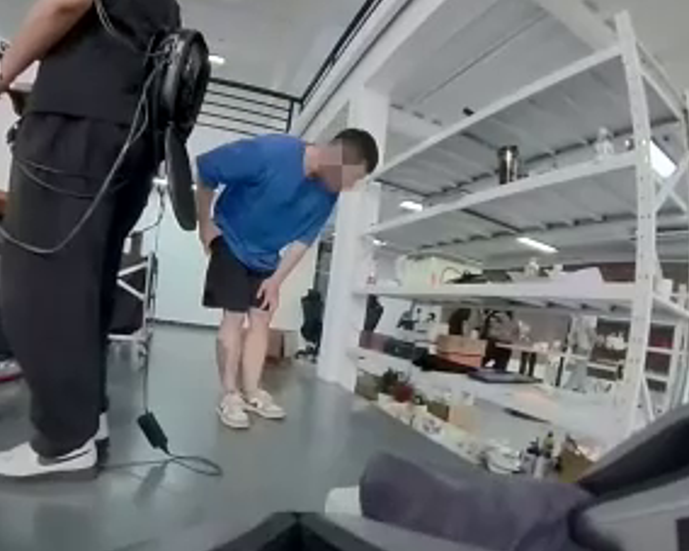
**Question:** What distance separates the point at column 413, row 394 from the camera in centimeters? Tell me briefly.
**Answer:** Roughly 251 centimeters from the viewpoint.

**Question:** Compare the depth of the point at column 260, row 108 and the point at column 61, row 23. Which is farther? Answer in a sentence.
**Answer:** It would be the point at column 260, row 108.

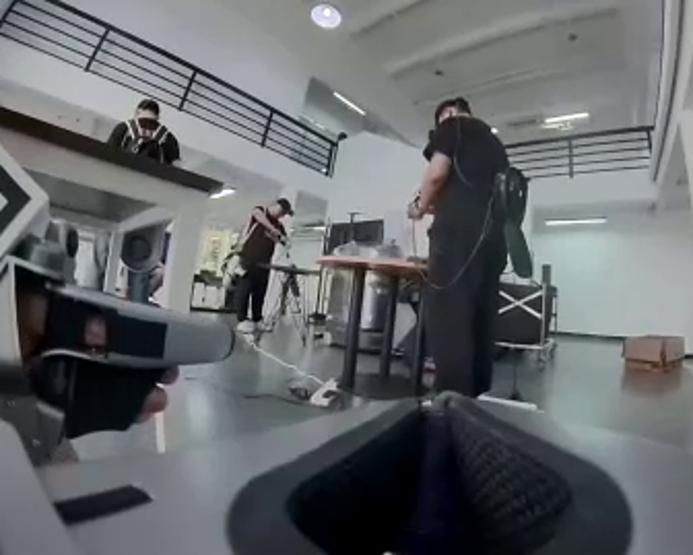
**Question:** What distance separates the point at column 475, row 58 from the camera in centimeters? Tell me briefly.
**Answer:** Roughly 532 centimeters from the viewpoint.

**Question:** Compare the depth of the point at column 632, row 291 and the point at column 168, row 430. Which is farther? Answer in a sentence.
**Answer:** It would be the point at column 632, row 291.

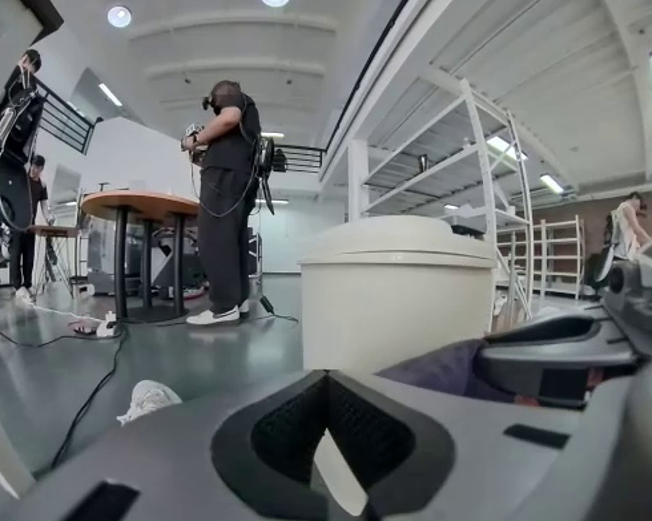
**Question:** What distance separates the point at column 233, row 324 from the camera in centimeters? Tell me briefly.
**Answer:** Roughly 112 centimeters from the viewpoint.

**Question:** Compare the depth of the point at column 389, row 350 and the point at column 470, row 178. Which is farther? Answer in a sentence.
**Answer:** It would be the point at column 470, row 178.

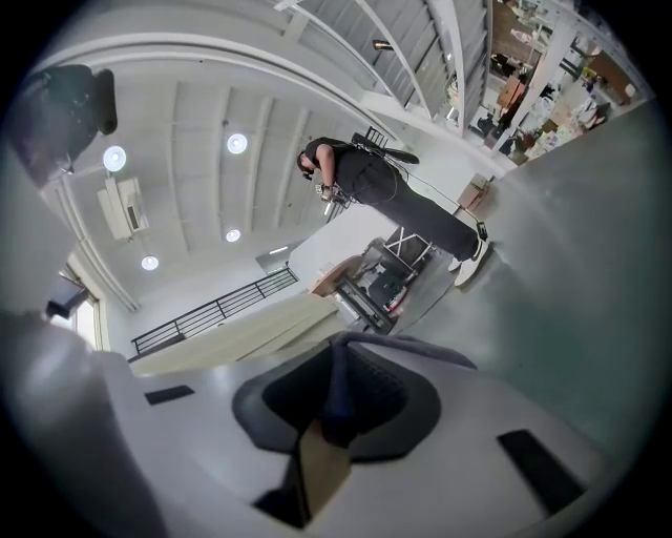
**Question:** What distance separates the point at column 312, row 245 from the camera in centimeters? Tell me briefly.
**Answer:** Roughly 511 centimeters from the viewpoint.

**Question:** Compare the depth of the point at column 439, row 152 and the point at column 231, row 137. Which is farther? Answer in a sentence.
**Answer:** It would be the point at column 439, row 152.

